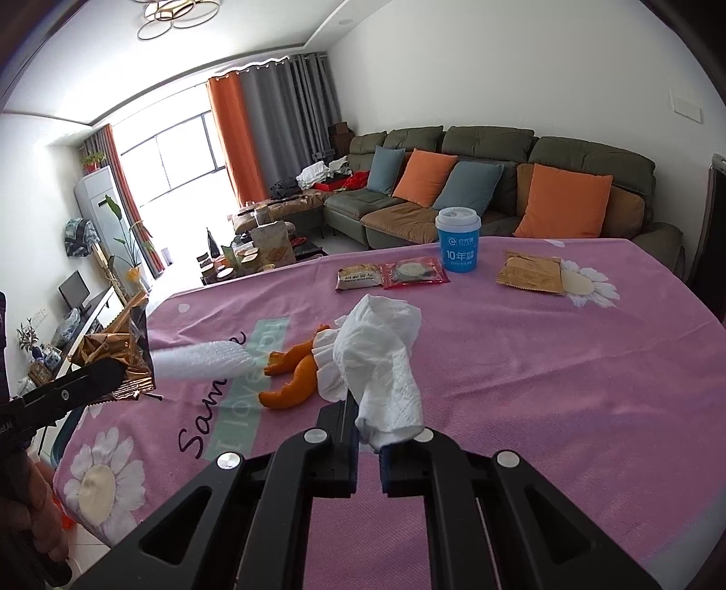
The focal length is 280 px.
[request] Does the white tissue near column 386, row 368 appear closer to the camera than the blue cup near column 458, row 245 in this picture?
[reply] yes
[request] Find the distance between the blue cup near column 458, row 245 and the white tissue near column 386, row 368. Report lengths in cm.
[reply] It comes to 29 cm.
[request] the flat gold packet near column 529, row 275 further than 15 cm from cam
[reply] yes
